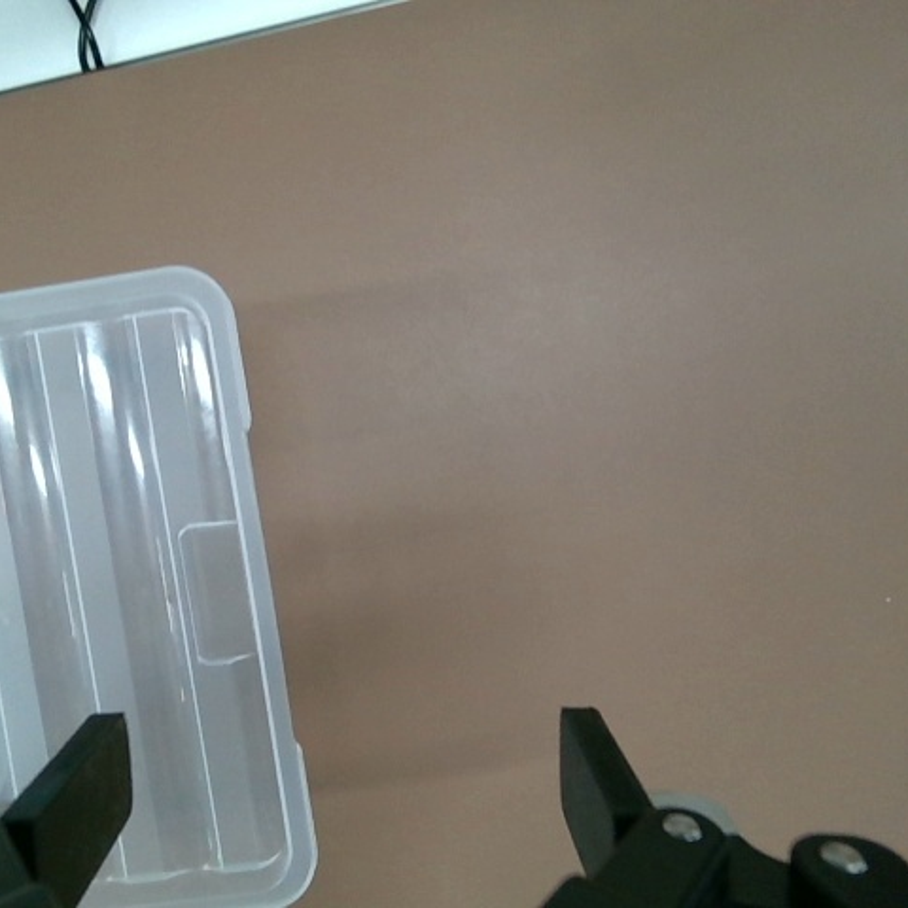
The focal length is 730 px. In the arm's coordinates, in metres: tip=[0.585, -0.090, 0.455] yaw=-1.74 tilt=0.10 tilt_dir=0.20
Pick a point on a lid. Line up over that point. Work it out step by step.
Lid: pixel (31, 568)
Going straight down, the gripper lands at: (396, 515)
Error right in the picture ≈ -0.259 m
Error up in the picture ≈ -0.025 m
Picture right, in the arm's axes = (cos(yaw), sin(yaw)) = (cos(-1.74), sin(-1.74)) = (-0.168, -0.986)
Picture up, in the arm's axes = (-sin(yaw), cos(yaw)) = (0.986, -0.168)
Move = error right · picture right + error up · picture up = -0.259 · (-0.168, -0.986) + (-0.025) · (0.986, -0.168) = (0.019, 0.260) m
New position = tip + move = (0.585, -0.090) + (0.019, 0.260) = (0.604, 0.170) m
Length of the move = √(0.019² + 0.260²) = 0.261 m
Lined up to begin with (within 0.02 m)? 0.261 ≥ 0.02, so no
